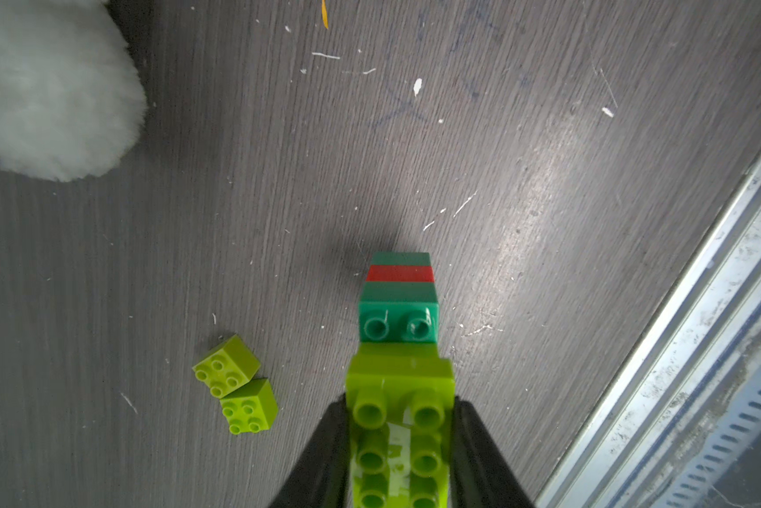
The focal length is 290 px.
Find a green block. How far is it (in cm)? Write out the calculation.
Pixel: (230, 365)
Edge pixels: (212, 350), (241, 386)
Size in the image = √((241 − 212)² + (386 − 350)²) = 46 px
Actual size ≈ 3.3 cm
Distance from the camera = focal length × actual size / size in the image = 290 × 3.3 / 46 = 20.8 cm
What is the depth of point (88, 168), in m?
0.151
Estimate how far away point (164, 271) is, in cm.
21.8
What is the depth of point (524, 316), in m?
0.219
